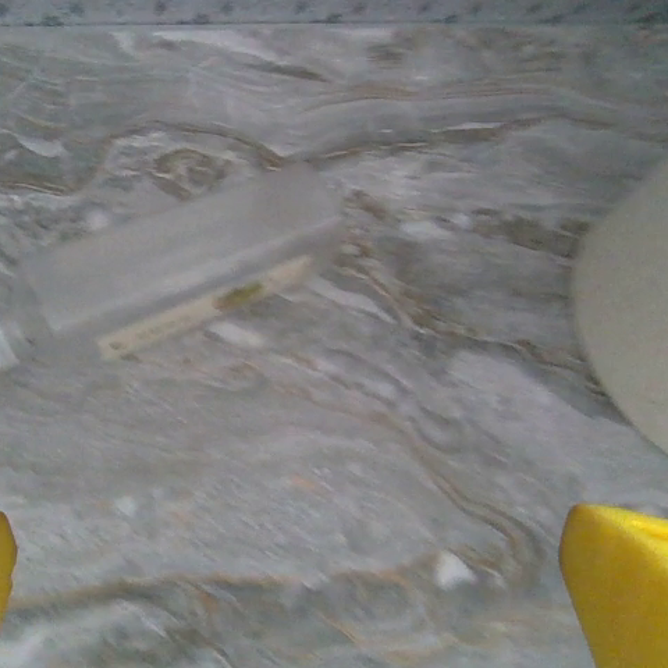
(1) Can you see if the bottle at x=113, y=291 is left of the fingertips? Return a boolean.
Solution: True
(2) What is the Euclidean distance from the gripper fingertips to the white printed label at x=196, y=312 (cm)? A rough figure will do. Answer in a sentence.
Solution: The white printed label at x=196, y=312 lies roughly 21 cm from the fingertips.
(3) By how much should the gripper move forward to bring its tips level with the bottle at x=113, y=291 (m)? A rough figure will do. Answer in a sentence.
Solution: The bottle at x=113, y=291 lies ahead of the gripper tips, along the gripper axis, by 0.18 m.
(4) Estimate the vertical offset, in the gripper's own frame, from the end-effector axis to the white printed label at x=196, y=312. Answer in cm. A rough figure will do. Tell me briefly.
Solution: It's 4 cm down in the gripper's frame.
